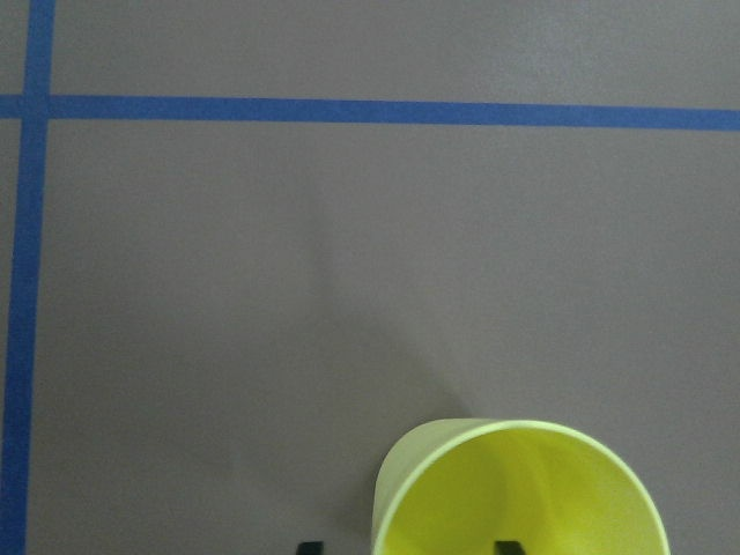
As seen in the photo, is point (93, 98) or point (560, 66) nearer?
point (93, 98)

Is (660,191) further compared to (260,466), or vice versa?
(660,191)

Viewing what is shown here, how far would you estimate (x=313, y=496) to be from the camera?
8.14 inches

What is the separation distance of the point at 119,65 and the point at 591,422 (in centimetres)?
24.2

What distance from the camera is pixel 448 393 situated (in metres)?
0.217

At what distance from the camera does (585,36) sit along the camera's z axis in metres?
0.241

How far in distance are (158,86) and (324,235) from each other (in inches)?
3.58

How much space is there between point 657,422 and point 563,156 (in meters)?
0.119

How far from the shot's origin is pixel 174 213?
214 mm

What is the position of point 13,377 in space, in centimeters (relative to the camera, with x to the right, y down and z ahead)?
(-13.4, 3.6, 20.2)

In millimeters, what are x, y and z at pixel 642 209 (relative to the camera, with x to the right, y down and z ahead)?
(118, -31, 234)

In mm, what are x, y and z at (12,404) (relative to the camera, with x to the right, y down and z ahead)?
(-134, 46, 201)

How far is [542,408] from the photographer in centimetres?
22.0

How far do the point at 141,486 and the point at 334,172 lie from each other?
143mm

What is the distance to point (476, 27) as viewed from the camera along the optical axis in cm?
23.6

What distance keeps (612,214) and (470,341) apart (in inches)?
3.31

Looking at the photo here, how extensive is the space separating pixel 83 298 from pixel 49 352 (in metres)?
0.023

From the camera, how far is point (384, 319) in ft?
0.714

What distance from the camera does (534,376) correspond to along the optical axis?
0.725 feet

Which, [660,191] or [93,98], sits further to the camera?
[660,191]

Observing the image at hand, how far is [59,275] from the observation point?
0.208 m
